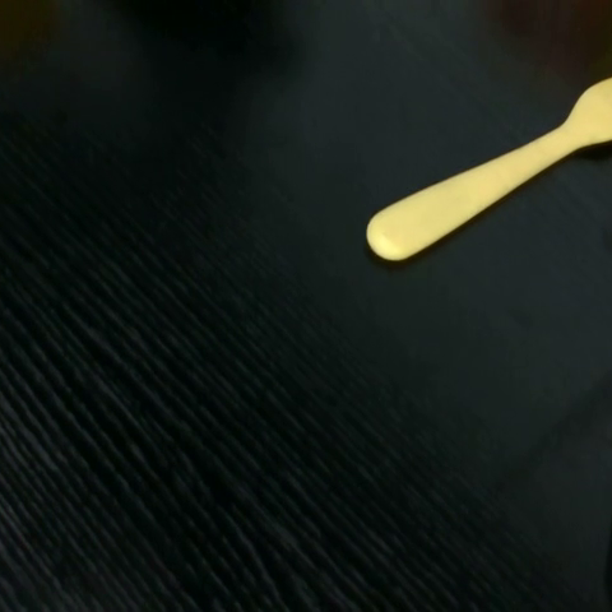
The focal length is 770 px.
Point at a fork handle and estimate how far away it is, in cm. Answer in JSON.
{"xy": [423, 217], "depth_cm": 32.8}
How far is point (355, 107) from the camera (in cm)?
34.6
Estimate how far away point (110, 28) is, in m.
0.345
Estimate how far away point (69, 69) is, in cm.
33.5
